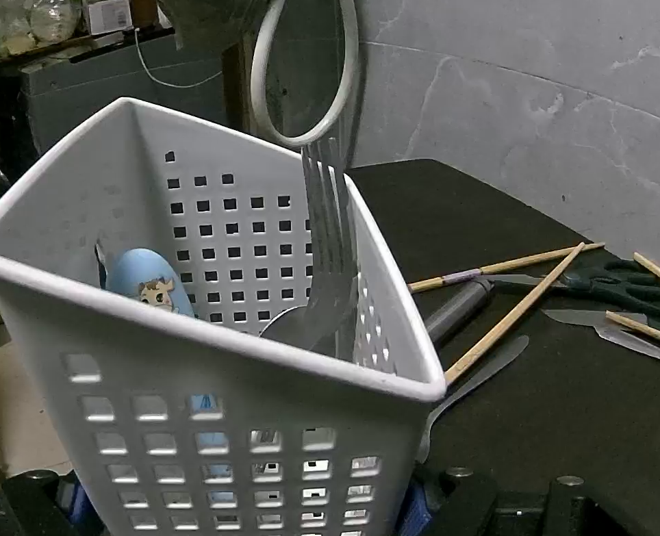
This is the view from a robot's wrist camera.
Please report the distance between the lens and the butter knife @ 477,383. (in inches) ~12 inches
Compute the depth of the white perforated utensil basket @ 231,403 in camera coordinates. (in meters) ~0.08 meters
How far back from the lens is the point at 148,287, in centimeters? ~14 centimeters
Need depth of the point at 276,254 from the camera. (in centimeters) ~19 centimeters
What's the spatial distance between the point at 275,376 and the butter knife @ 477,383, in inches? ~10 inches
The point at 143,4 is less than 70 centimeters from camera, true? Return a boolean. false
